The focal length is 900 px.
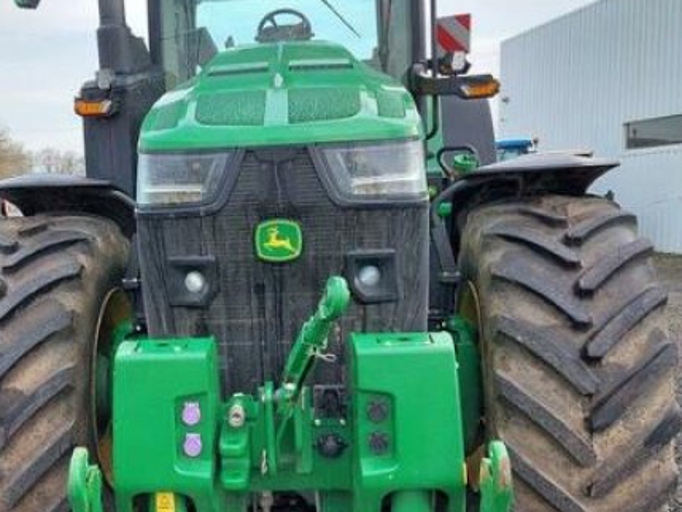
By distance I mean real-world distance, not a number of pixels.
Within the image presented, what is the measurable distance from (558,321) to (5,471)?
170 cm

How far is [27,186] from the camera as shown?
3.06 metres

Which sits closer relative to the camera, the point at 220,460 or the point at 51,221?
the point at 220,460

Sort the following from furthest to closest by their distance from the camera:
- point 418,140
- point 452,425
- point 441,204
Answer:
point 441,204 → point 418,140 → point 452,425

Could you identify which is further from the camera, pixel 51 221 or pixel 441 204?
pixel 441 204

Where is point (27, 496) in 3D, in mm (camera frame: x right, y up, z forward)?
(-949, -733, 2611)

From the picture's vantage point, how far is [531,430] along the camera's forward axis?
2618 mm

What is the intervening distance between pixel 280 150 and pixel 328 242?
0.98 ft

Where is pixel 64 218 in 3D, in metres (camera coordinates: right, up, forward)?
(-0.98, 0.14, 3.10)

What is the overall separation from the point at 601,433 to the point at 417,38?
6.00 ft

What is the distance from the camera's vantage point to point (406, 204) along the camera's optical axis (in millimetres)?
2606

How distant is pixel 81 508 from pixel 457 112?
11.1ft

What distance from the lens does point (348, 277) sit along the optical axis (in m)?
2.61

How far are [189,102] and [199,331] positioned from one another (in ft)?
2.32

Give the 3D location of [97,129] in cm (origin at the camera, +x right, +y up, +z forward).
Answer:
(-104, 55, 377)

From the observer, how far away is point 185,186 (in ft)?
8.46

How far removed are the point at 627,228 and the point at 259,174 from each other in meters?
1.25

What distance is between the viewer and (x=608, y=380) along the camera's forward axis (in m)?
2.64

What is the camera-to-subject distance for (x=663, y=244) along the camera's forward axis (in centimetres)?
1618

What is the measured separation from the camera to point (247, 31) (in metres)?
3.69

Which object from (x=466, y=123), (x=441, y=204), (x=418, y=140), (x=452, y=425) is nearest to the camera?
(x=452, y=425)

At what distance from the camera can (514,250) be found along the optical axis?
9.39ft

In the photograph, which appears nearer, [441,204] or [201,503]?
[201,503]
